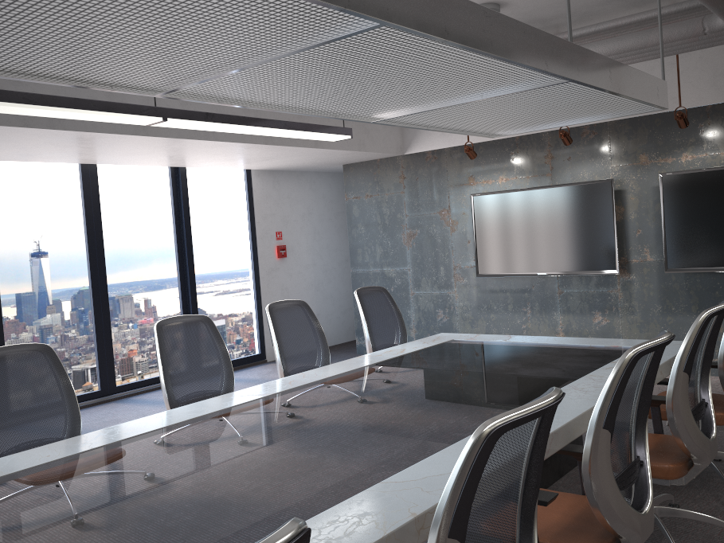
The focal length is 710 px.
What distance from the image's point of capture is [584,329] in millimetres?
7502

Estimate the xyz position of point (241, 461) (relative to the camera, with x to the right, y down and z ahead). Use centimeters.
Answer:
(-46, 73, 271)

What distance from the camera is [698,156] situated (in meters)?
6.66

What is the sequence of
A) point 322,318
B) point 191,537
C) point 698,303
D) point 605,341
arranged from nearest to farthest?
1. point 191,537
2. point 605,341
3. point 698,303
4. point 322,318

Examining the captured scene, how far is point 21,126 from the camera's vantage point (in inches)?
198

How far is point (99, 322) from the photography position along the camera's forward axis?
299 inches

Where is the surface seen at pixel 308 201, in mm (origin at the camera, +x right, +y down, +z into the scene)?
(-765, -1010, 10093)

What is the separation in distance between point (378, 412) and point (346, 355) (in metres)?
6.18

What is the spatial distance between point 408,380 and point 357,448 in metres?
1.23

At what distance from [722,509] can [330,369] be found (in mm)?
2295

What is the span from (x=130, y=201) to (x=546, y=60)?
574 centimetres

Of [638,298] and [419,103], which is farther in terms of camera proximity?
[638,298]

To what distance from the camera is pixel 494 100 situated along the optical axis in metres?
4.19

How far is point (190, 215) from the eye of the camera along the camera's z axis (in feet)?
27.9

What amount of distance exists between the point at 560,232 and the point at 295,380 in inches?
167

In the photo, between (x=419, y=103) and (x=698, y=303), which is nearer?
(x=419, y=103)

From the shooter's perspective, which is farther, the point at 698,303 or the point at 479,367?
the point at 698,303

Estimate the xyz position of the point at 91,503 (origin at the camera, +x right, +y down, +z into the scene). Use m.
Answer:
(-0.91, 0.78, 2.36)

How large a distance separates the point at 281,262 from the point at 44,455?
6742 mm

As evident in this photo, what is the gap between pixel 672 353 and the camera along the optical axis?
4157mm

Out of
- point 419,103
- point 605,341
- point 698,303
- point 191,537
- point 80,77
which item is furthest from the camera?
point 698,303

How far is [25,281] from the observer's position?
6991 millimetres

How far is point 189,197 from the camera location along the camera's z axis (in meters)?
8.51
